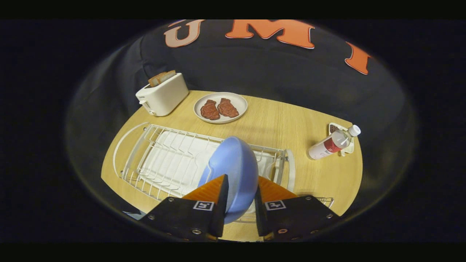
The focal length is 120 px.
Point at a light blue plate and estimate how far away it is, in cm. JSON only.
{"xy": [245, 175], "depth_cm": 10.7}
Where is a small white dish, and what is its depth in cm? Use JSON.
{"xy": [238, 101], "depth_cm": 44.8}
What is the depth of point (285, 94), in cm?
47.0
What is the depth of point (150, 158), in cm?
32.0
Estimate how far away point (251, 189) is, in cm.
10.0
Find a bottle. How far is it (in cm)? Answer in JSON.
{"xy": [337, 141], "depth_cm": 21.6}
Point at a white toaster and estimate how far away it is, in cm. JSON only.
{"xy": [161, 97], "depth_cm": 34.4}
